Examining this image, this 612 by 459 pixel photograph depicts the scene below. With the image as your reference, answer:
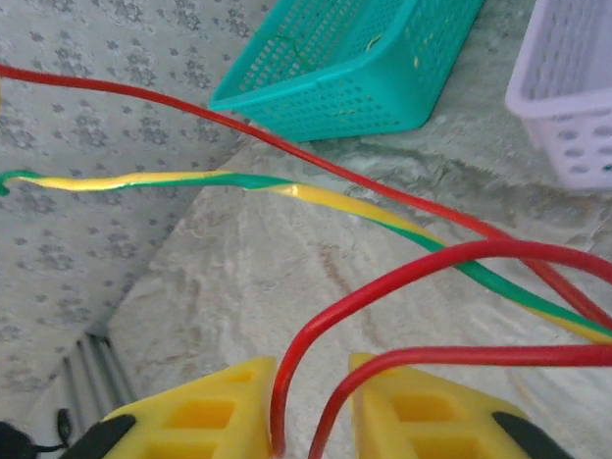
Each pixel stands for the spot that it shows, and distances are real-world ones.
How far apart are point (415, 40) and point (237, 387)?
0.287 metres

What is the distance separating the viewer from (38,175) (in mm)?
509

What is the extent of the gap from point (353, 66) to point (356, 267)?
150 mm

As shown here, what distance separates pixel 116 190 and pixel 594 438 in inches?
23.63

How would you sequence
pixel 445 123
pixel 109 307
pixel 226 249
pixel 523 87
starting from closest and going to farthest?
1. pixel 523 87
2. pixel 445 123
3. pixel 226 249
4. pixel 109 307

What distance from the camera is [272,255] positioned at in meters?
0.386

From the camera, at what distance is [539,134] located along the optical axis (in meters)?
0.193

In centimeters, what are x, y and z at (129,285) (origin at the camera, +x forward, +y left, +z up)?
(61.5, 28.3, -9.1)

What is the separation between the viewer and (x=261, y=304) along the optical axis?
0.356 m

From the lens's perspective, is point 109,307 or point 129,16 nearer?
point 129,16

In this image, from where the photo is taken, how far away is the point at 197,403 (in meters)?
0.073

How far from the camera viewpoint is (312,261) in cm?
34.3

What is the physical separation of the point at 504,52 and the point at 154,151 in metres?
0.490

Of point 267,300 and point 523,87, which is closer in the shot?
point 523,87

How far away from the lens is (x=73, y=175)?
0.538 metres

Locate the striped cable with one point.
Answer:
[240,180]

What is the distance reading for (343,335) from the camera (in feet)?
0.912

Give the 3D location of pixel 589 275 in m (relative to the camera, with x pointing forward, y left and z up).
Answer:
(0.199, -0.150, -0.024)
